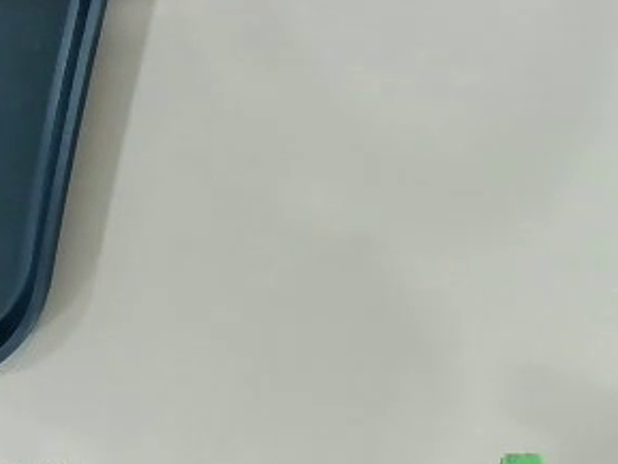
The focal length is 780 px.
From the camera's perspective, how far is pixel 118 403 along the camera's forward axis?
0.959ft

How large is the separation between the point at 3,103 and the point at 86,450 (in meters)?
0.142

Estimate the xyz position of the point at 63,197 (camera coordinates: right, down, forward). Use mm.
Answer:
(-90, -13, 274)

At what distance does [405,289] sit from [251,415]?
7.6 cm

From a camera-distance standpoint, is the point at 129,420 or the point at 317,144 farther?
the point at 129,420

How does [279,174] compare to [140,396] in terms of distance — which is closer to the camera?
[279,174]

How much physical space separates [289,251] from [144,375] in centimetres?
7.5

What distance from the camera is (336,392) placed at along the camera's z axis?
11.07 inches

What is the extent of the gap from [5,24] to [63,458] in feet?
0.575

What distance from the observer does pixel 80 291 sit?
0.936 ft

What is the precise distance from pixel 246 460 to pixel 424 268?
102mm

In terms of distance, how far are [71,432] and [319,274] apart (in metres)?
0.122

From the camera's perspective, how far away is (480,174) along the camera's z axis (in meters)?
0.261

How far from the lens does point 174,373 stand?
287 mm

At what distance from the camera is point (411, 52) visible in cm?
25.6

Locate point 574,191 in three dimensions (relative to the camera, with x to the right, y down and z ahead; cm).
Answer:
(9.2, -1.5, 25.8)

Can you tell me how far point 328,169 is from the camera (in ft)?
0.875

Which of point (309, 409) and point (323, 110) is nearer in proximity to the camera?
point (323, 110)

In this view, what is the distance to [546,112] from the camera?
0.255m

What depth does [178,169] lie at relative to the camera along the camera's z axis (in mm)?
272

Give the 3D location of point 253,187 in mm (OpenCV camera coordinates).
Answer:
(-19, -16, 270)
